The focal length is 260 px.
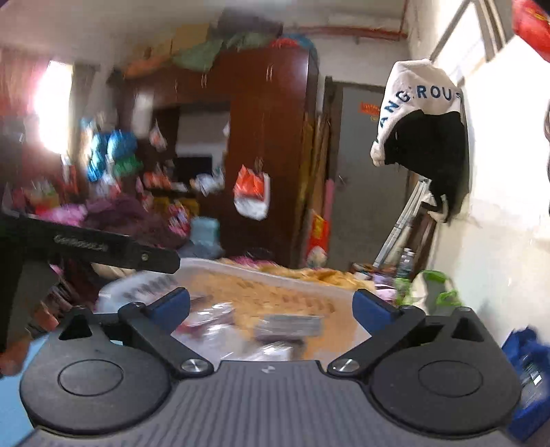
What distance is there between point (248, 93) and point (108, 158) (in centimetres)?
189.8

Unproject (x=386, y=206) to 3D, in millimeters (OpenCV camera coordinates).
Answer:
(1173, -240, 2454)

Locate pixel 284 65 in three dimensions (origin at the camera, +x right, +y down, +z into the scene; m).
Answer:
(0.119, -1.644, 2.197)

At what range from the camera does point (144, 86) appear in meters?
2.745

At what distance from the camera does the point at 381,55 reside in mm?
2299

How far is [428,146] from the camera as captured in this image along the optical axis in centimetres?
101.1

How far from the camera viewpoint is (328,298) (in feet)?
1.065

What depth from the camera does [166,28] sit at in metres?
2.584

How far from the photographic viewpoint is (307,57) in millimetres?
2116

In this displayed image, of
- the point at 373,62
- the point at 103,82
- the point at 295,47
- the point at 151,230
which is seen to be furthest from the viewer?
the point at 103,82

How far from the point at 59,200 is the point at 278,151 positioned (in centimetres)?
257.4

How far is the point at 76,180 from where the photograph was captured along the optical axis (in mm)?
2769

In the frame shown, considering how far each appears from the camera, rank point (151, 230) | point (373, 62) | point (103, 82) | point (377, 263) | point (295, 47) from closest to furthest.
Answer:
1. point (151, 230)
2. point (377, 263)
3. point (295, 47)
4. point (373, 62)
5. point (103, 82)

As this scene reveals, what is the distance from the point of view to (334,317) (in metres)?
0.320

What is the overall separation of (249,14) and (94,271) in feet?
10.080

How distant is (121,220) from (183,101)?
199.5 cm

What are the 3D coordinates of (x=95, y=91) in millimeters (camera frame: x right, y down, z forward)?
(-2666, -2086, 2763)

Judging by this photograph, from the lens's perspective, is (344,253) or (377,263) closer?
(377,263)

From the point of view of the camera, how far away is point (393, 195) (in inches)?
95.18

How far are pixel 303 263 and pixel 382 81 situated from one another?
2.246 metres

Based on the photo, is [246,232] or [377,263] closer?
[377,263]

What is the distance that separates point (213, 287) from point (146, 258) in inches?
8.70
